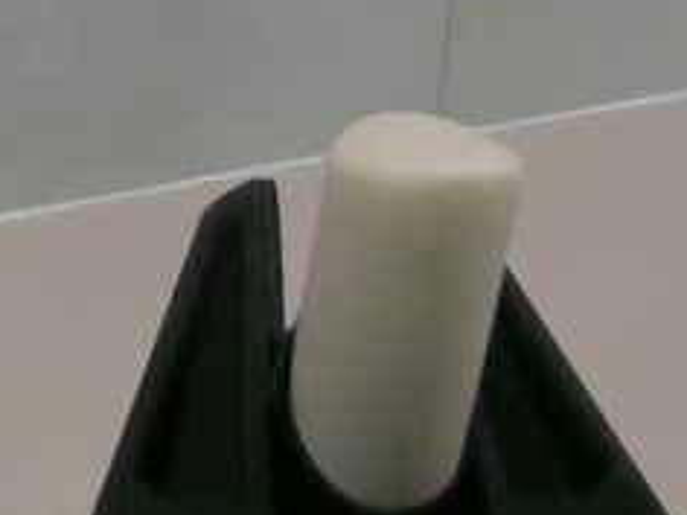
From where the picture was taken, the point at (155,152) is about 0.611 m away.
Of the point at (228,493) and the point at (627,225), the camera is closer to the point at (228,493).
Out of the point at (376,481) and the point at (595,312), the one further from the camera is the point at (595,312).
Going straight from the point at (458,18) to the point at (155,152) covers 0.216 m.
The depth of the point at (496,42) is 0.647 m.
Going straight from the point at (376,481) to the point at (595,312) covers 0.501 m.
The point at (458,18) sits 0.624 m from the camera.
